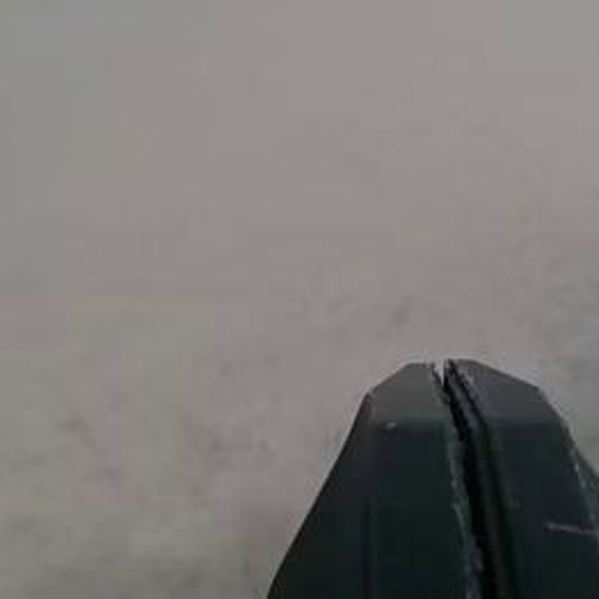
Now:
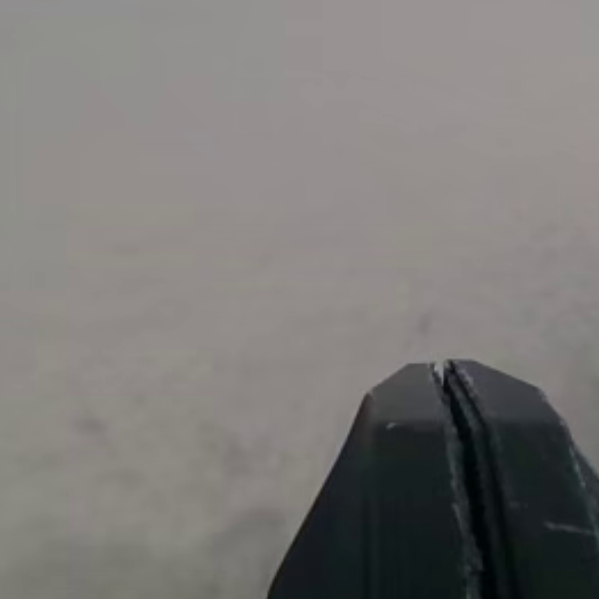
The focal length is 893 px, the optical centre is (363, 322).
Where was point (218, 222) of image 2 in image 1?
[196, 222]
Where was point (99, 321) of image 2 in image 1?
[80, 322]
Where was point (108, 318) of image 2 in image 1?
[89, 320]
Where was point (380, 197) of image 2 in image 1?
[356, 191]
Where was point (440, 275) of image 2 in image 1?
[415, 265]
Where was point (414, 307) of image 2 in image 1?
[390, 298]
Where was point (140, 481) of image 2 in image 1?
[122, 477]
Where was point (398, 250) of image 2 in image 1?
[375, 242]
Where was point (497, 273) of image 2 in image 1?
[472, 261]
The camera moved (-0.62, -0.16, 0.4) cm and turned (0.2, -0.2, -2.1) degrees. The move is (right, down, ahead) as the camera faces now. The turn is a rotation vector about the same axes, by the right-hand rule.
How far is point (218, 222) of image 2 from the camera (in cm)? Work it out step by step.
Same point in image 1: (196, 222)
Lens distortion: small
With the camera's turn undone = (196, 222) rotated by (-0.2, 0.2, 2.1) degrees = (203, 219)
Shift in x = 203 - 218 = -15 px
Pixels from centre = 203 - 363 = -160 px
Depth = (focal length * move right - pixels from centre * move ahead) / shift = (893 * (-0.62) - (-160) * 0.4) / (-15) = (-553.66 - (-64)) / (-15) = -489.66 / (-15) = 32.6 cm
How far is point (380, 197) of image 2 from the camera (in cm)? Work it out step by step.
Same point in image 1: (356, 191)
Lens distortion: small
With the camera's turn undone = (356, 191) rotated by (-0.2, 0.2, 2.1) degrees = (364, 194)
Shift in x = 364 - 380 = -16 px
Pixels from centre = 364 - 363 = 1 px
Depth = (focal length * move right - pixels from centre * move ahead) / shift = (893 * (-0.62) - 1 * 0.4) / (-16) = (-553.66 - 0.4) / (-16) = -554.06 / (-16) = 34.6 cm
